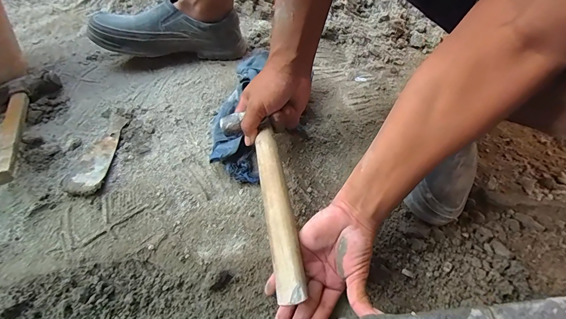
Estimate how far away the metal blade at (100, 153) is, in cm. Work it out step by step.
Endpoints: (128, 118), (71, 194)
Physical size ≈ 13.6 cm
Apparent size = √((128 − 71)² + (194 − 118)²) = 95 px
Focal length ≈ 310 px
Depth = focal length × physical size ÷ apparent size = 310 × 13.6 ÷ 95 = 44.4 cm
